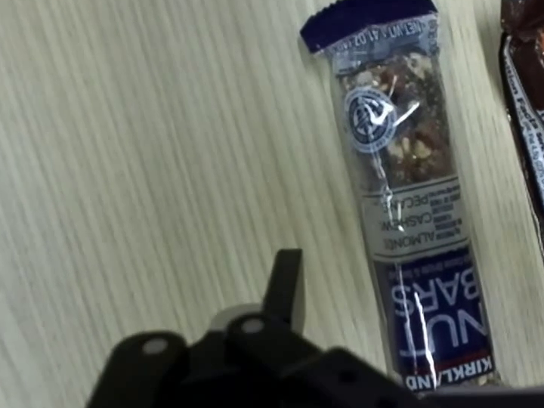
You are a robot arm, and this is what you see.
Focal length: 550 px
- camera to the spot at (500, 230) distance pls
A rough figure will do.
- 19 centimetres
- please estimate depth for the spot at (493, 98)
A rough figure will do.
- 19 centimetres
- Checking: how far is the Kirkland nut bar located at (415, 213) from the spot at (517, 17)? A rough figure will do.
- 7 centimetres
